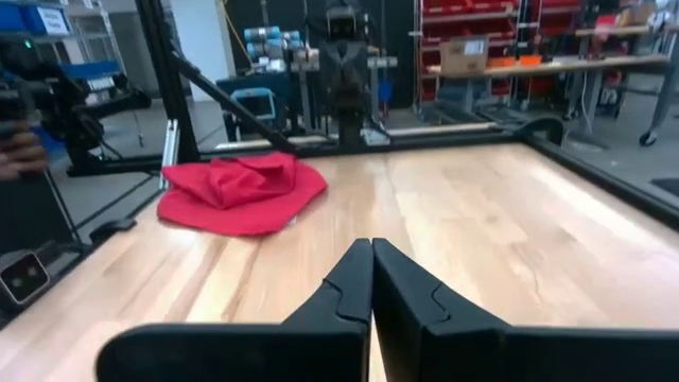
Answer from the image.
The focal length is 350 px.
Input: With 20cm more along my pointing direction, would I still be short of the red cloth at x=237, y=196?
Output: Yes.
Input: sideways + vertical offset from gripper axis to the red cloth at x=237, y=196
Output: Left 16.4cm, then down 13.0cm.
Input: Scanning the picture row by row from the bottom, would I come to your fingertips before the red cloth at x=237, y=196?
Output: Yes.
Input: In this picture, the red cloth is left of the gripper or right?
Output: left
